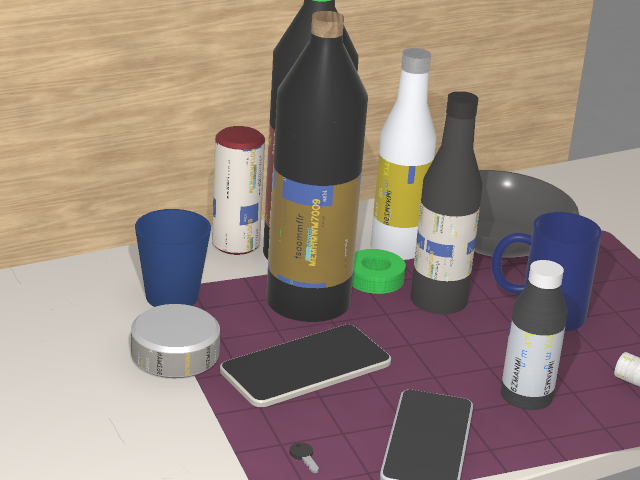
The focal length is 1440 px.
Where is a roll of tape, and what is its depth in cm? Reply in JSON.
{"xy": [378, 271], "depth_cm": 152.7}
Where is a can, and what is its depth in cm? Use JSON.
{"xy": [238, 189], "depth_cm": 153.5}
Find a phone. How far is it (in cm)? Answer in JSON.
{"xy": [304, 365], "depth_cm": 138.2}
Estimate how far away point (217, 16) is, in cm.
178.2
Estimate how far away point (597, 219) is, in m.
1.707
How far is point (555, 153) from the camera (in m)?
2.165
